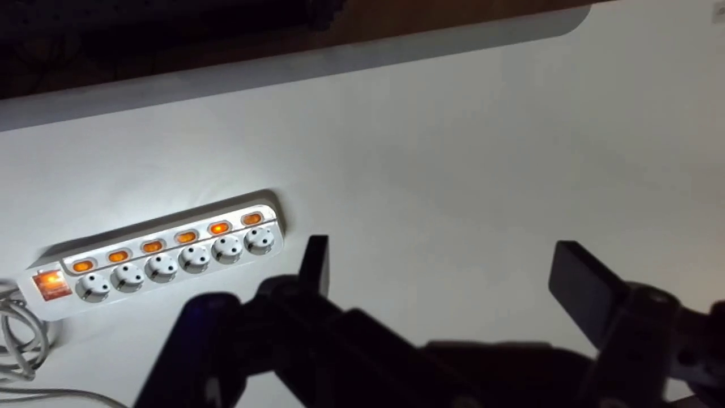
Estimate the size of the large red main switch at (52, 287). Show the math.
Real size ≈ 3.6 cm
Endpoints: (44, 271), (58, 297)
Size in pixels = sqrt((58 - 44)^2 + (297 - 271)^2) = 30 px
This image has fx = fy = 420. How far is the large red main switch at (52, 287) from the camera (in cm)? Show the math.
Depth = focal length * real size / size in pixels = 420 * 3.6 / 30 = 50.4 cm
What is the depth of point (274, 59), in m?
0.52
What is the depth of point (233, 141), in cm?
53.1
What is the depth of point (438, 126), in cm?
58.0
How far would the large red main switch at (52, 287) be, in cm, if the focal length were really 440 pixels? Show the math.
Depth = focal length * real size / size in pixels = 440 * 3.6 / 30 = 52.8 cm
